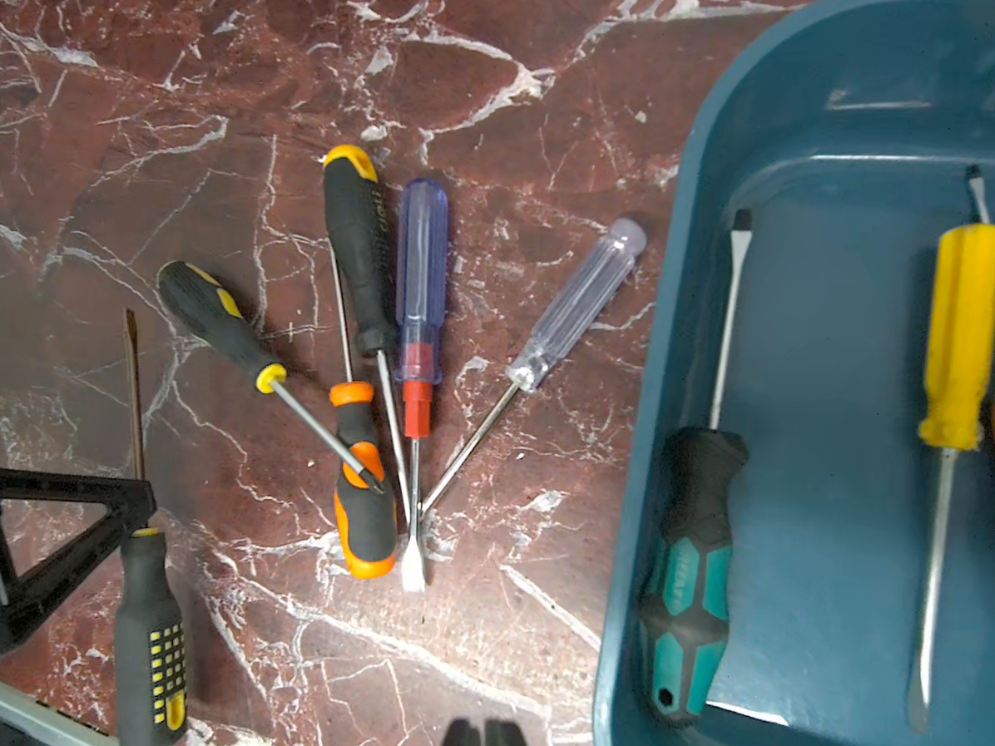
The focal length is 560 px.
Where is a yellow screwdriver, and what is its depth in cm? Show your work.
Position in the image: (962, 336)
Edges: (918, 732), (973, 224)
Size in pixels = sqrt((973 - 918)**2 + (732 - 224)**2) = 511 px
True size ~ 16.0 cm
Distance from the camera = focal length * true size / size in pixels = 560 * 16.0 / 511 = 17.5 cm
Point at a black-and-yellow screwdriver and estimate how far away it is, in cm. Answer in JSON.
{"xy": [151, 654], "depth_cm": 24.6}
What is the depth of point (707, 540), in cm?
19.5
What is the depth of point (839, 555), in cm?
20.5
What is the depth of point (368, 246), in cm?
24.1
